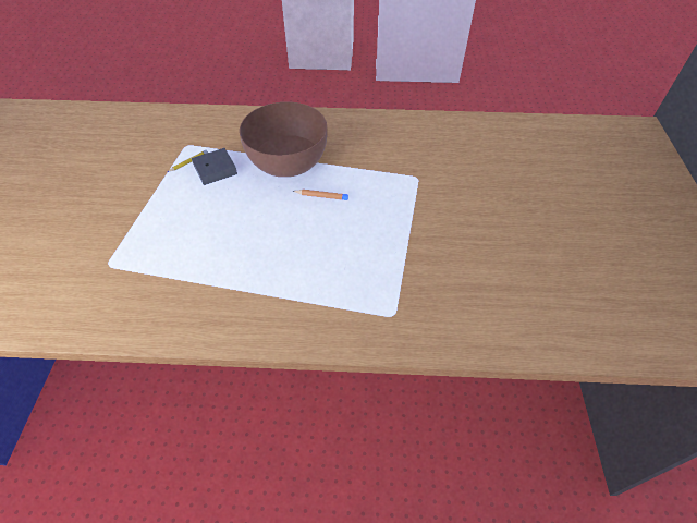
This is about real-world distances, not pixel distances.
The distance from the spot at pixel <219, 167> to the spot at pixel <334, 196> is 285 millimeters.
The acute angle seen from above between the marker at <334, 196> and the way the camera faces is 81°.
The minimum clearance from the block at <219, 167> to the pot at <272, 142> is 36 millimeters.
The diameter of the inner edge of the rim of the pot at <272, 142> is 201 millimeters.
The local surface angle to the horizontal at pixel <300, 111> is 85°.
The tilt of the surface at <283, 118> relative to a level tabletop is 77°.
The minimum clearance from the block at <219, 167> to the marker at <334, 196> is 151 millimeters.
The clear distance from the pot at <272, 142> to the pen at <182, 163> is 104 millimeters.
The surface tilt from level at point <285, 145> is 0°.
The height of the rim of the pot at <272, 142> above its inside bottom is 82 millimeters.
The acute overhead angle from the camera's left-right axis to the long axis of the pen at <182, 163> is 43°.
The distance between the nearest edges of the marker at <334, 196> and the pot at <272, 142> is 44 millimeters.
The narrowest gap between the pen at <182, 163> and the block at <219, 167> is 14 millimeters.
